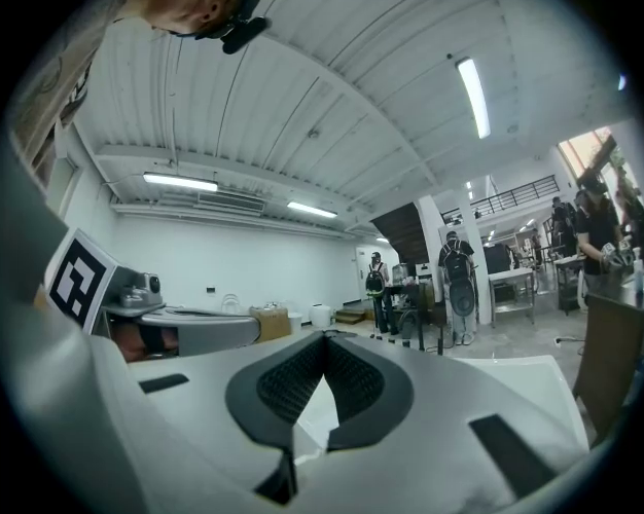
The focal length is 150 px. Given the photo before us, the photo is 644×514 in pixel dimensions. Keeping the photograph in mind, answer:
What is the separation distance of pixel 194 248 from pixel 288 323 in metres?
2.492

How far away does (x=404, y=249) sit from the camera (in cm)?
456.5

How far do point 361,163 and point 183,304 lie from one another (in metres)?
4.194

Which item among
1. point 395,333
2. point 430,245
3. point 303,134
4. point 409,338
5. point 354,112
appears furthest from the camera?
point 430,245

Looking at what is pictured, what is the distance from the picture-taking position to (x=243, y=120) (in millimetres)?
1328

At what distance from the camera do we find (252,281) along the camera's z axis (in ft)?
10.890

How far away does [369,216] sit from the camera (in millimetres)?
3893

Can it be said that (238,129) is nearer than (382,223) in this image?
Yes

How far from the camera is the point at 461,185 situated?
7.086ft

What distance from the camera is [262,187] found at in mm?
2654

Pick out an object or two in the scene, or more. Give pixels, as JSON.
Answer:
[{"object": "tub", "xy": [529, 384]}]

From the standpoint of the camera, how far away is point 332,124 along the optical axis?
155.3cm

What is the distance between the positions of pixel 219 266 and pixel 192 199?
1.474 meters

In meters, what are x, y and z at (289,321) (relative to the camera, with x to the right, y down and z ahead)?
(-0.664, 1.321, 3.023)

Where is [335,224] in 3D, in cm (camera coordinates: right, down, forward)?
(43.4, -101.4, 477.1)

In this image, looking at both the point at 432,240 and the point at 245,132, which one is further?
the point at 432,240

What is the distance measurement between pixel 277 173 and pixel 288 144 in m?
0.607

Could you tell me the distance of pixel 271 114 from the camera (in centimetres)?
132.7
